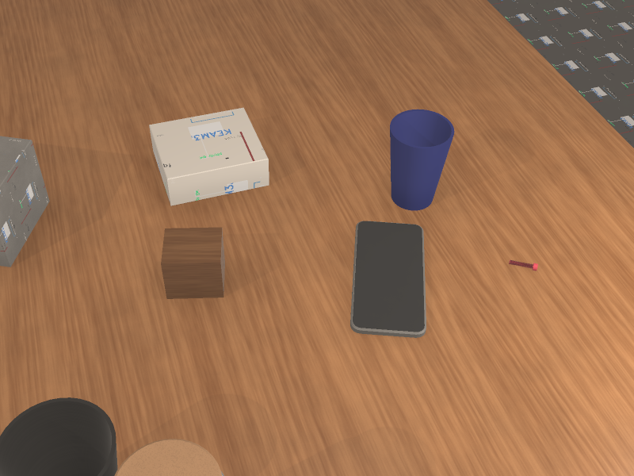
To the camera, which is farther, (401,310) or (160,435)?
(401,310)

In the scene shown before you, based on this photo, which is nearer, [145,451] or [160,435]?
[145,451]

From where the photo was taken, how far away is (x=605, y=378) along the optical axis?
0.73m

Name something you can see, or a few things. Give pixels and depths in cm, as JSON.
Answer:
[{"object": "box", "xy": [209, 155], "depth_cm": 88.5}, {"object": "phone", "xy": [388, 280], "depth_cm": 80.3}]

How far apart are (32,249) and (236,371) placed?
272 millimetres

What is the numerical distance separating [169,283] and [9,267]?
17.8 cm

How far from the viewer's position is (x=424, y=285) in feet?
2.62

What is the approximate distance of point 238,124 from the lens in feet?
3.04

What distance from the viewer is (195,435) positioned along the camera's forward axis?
681 mm

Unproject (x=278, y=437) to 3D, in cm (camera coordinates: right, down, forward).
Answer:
(-3.3, 17.3, 68.2)

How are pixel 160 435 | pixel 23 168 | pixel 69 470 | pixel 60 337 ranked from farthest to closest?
pixel 23 168 > pixel 60 337 > pixel 160 435 > pixel 69 470

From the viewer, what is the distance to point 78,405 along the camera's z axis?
585 mm

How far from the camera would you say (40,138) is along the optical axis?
96.4 centimetres

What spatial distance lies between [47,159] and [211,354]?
356 mm

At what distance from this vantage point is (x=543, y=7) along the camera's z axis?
276.5 cm

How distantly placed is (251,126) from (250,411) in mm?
363

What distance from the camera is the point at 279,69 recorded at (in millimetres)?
1083

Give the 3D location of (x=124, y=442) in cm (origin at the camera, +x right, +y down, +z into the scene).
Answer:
(-16.5, 17.5, 67.5)
